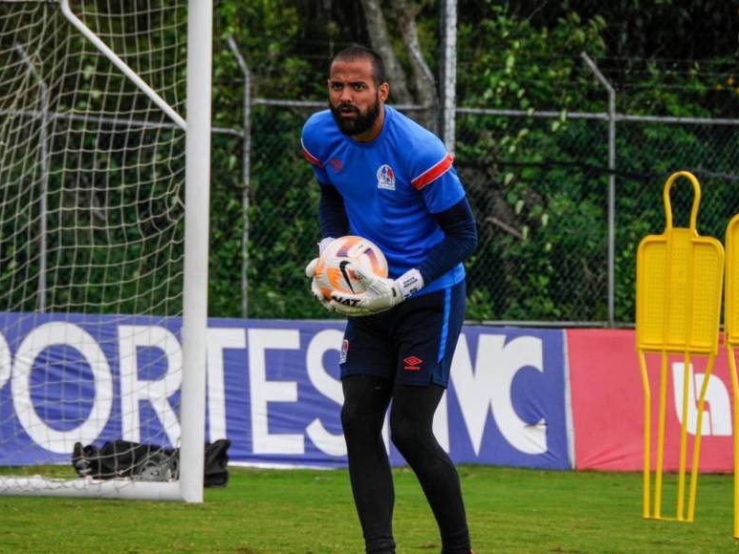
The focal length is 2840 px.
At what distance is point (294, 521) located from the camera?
15674 millimetres

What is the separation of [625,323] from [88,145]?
530 centimetres

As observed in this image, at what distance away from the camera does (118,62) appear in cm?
1677

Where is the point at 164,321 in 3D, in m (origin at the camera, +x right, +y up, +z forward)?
(-1.50, -0.33, 20.80)

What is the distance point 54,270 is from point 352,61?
13.1m

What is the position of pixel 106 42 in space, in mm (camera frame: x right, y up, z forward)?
(-2740, 2446, 29577)

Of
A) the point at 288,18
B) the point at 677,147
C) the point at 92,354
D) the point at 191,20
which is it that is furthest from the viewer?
the point at 288,18

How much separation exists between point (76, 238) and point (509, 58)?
4831mm

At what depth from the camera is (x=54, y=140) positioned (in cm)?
2358

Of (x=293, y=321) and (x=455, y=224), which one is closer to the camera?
(x=455, y=224)

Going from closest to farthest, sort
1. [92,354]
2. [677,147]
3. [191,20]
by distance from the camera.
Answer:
[191,20]
[92,354]
[677,147]

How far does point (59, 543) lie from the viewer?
44.1ft

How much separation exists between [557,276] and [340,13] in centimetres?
692

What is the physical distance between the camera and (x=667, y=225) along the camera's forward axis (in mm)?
16117

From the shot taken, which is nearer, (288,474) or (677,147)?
(288,474)

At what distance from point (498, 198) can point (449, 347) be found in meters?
14.5

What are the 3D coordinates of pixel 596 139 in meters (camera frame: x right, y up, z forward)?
(2.07, 1.25, 25.91)

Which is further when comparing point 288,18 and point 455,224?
point 288,18

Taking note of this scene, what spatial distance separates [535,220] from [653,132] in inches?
54.9

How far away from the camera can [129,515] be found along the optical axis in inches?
627

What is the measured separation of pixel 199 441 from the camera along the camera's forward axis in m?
16.9

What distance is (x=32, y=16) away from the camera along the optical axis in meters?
21.9

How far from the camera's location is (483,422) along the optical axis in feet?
75.0
